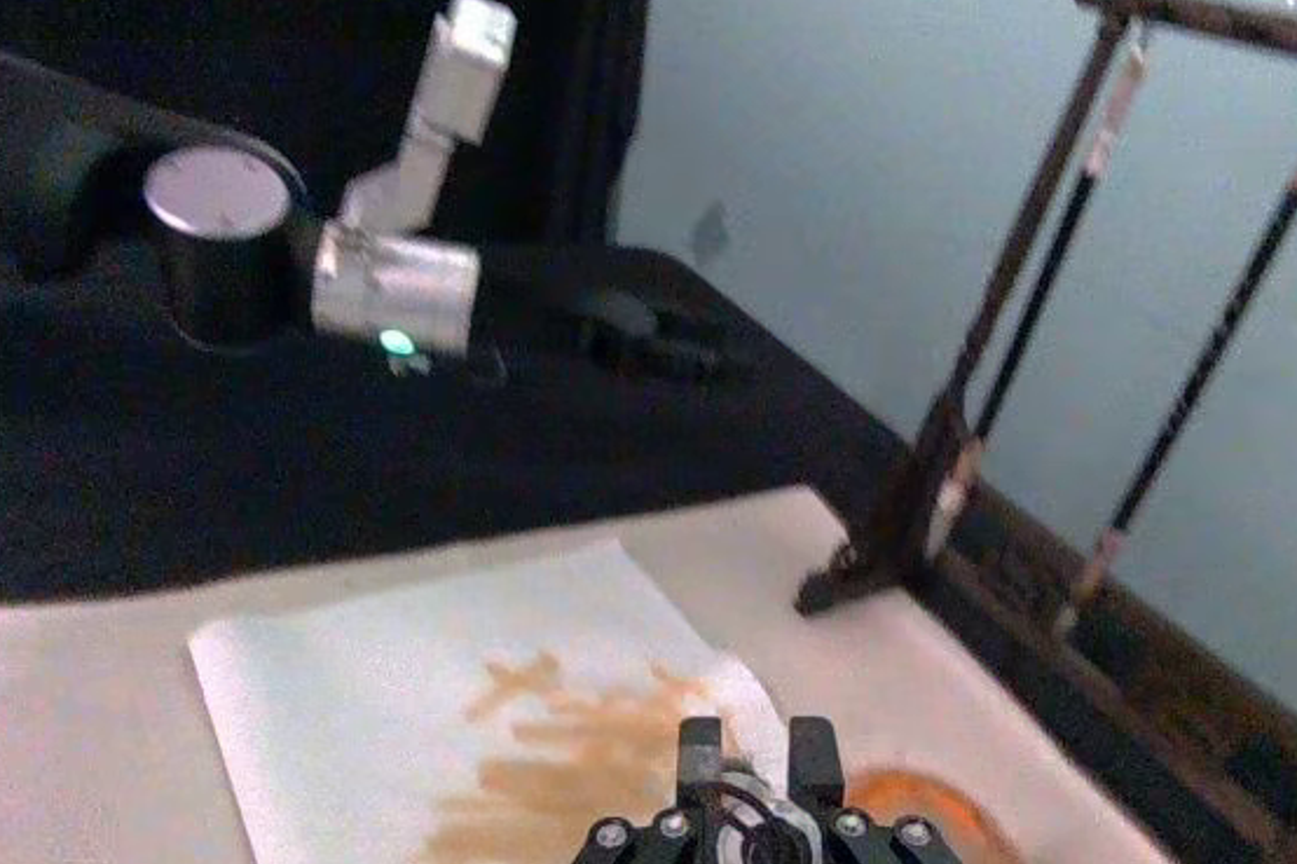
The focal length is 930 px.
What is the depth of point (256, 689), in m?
0.401
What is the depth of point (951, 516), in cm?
48.4
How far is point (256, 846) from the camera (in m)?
0.341
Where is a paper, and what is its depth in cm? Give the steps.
Pixel: (429, 738)
Endpoints: (251, 839), (755, 679)
Apparent span = √((755 - 251)² + (839 - 679)²) = 529 px
True span ≈ 22.5 cm
Distance from the camera = focal length · true span / apparent span = 930 · 22.5 / 529 = 39.6 cm
